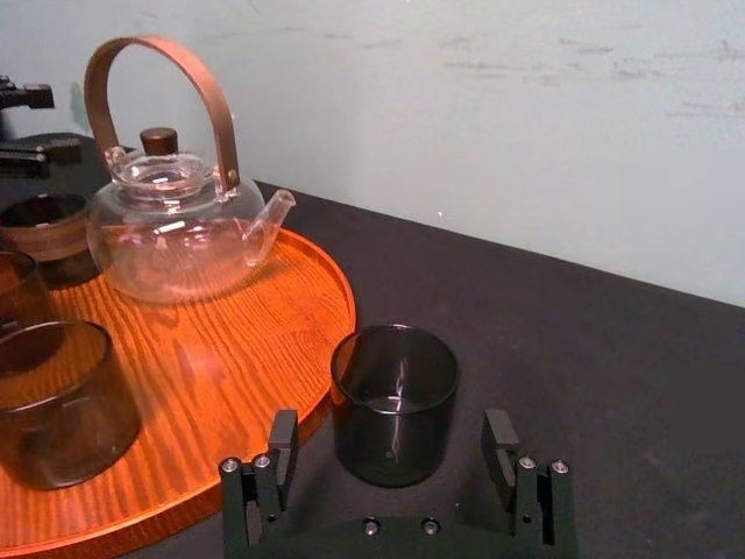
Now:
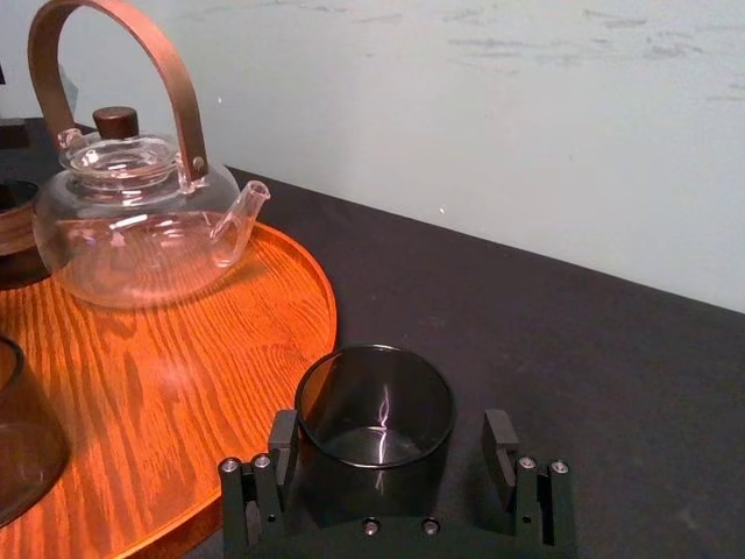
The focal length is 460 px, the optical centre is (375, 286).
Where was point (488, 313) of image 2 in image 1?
[484, 301]
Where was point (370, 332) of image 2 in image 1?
[384, 319]
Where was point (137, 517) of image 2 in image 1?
[205, 466]
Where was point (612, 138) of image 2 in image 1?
[588, 147]
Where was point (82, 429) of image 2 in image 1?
[146, 401]
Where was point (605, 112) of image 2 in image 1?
[581, 125]
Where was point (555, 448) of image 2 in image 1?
[544, 408]
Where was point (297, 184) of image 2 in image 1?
[306, 192]
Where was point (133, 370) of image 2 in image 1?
[182, 354]
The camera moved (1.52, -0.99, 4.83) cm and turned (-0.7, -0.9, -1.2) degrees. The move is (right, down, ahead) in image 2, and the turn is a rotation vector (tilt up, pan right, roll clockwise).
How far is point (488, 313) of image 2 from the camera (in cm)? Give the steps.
Match in image 1: (484, 301)
Lens distortion: small
Without the rotation = (484, 301) rotated by (0.7, 0.9, 1.2) degrees = (491, 298)
Shift in y = 298 - 313 = -15 px
Pixels from centre = 298 - 286 = 12 px
Depth = (focal length * move down - pixels from centre * move ahead) / shift = (460 * (-0.99) - 12 * 4.83) / (-15) = (-455.4 - 57.96) / (-15) = -513.36 / (-15) = 34.2 cm
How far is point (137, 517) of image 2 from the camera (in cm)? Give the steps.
Match in image 1: (205, 466)
Lens distortion: small
Without the rotation = (205, 466) rotated by (0.7, 0.9, 1.2) degrees = (210, 455)
Shift in x = 210 - 137 = 73 px
Pixels from centre = 210 - 375 = -165 px
Depth = (focal length * move right - pixels from centre * move ahead) / shift = (460 * 1.52 - (-165) * 4.83) / 73 = (699.2 - (-796.95)) / 73 = 1496.15 / 73 = 20.5 cm
